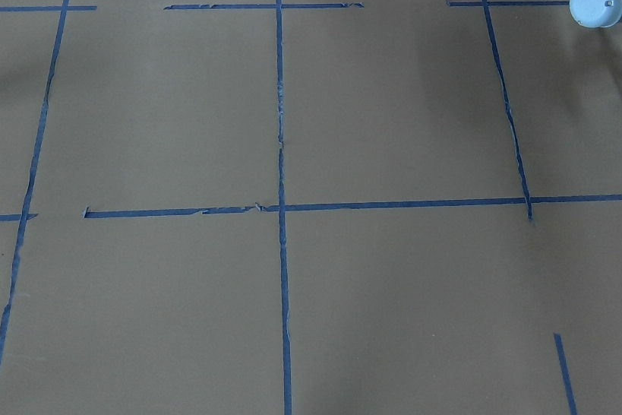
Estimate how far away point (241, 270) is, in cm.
78.9
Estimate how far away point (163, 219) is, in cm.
81.7
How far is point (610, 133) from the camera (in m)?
0.919
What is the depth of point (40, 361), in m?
0.730
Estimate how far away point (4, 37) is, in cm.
94.4
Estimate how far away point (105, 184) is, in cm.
84.1
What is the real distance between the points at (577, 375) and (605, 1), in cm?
54.6
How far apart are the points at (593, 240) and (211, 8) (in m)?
0.775
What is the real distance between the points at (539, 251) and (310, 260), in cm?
36.1
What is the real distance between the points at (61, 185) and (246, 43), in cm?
39.4
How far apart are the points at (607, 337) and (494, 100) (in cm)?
41.2
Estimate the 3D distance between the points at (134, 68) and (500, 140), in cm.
65.2
